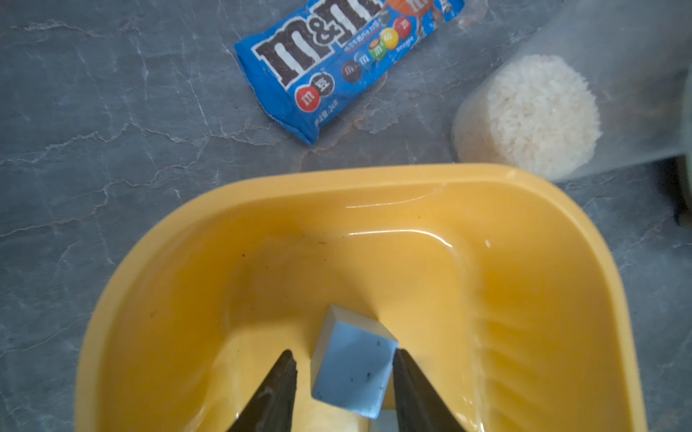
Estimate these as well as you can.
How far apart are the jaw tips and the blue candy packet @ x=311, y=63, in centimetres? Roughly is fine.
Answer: 13
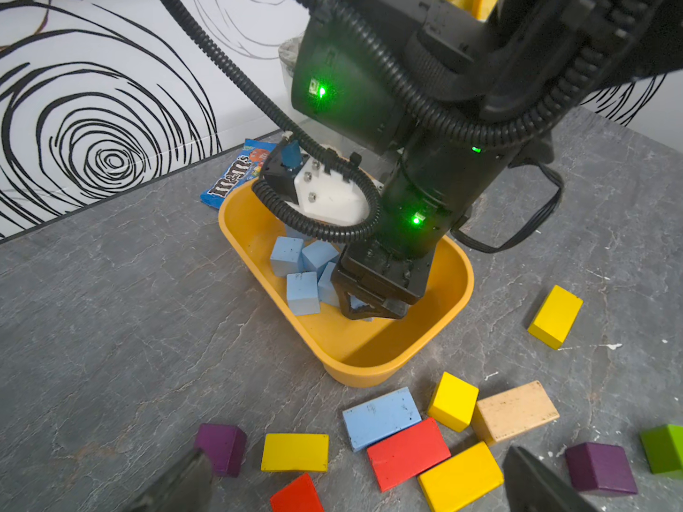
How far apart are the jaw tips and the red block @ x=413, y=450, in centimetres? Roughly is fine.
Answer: 17
